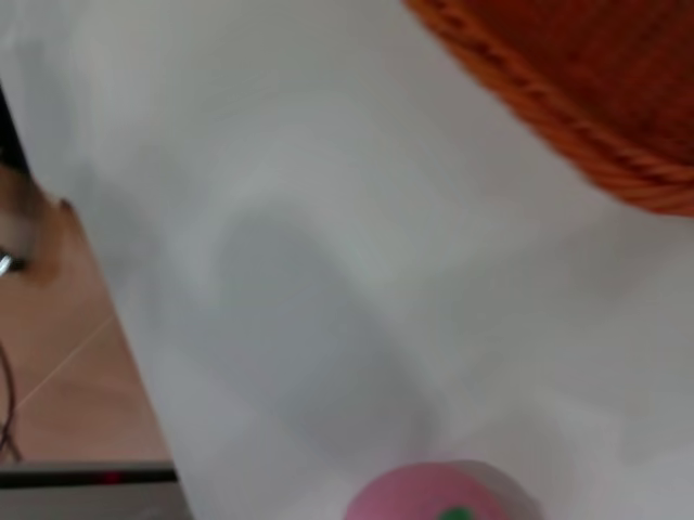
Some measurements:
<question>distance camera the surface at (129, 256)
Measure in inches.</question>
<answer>It's about 17 inches away.</answer>
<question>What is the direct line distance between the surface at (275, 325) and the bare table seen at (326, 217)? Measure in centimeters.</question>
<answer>It comes to 6 centimeters.</answer>
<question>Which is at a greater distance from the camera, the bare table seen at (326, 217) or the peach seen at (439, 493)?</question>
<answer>the bare table</answer>
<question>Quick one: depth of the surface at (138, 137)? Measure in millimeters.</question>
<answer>Around 448 millimeters.</answer>
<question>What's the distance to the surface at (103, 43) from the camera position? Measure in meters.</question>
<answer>About 0.49 meters from the camera.</answer>
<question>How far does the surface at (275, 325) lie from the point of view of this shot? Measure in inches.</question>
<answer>Around 14 inches.</answer>
